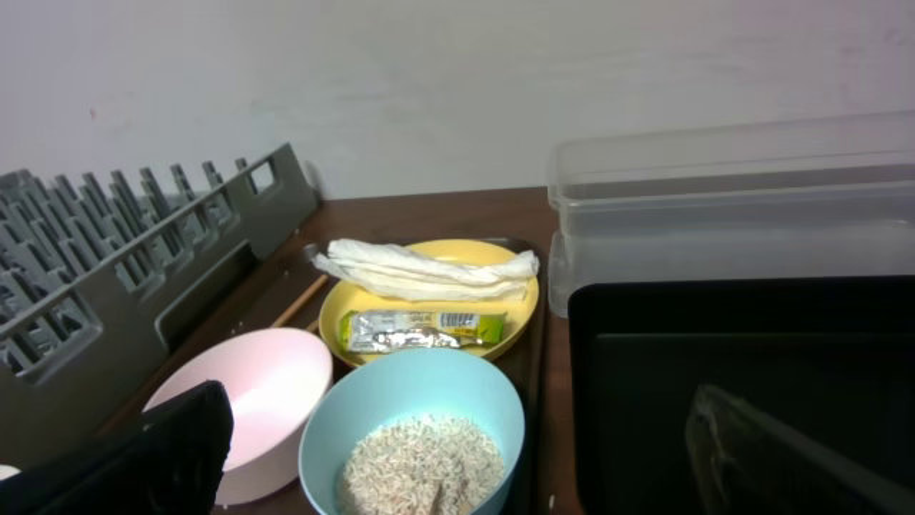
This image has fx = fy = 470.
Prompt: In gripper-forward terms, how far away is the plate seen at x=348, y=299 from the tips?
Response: roughly 29.9 centimetres

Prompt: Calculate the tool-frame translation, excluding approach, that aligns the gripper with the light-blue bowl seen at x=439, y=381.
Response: left by 1.0 centimetres, down by 12.8 centimetres

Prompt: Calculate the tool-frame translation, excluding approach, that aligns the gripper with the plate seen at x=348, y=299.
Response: left by 9.9 centimetres, down by 14.3 centimetres

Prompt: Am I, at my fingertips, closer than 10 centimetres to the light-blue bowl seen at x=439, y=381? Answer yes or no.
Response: no

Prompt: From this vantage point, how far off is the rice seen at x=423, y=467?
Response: roughly 25.7 centimetres

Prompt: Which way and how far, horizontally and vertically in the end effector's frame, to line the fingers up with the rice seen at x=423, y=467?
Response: left by 1.7 centimetres, down by 14.3 centimetres

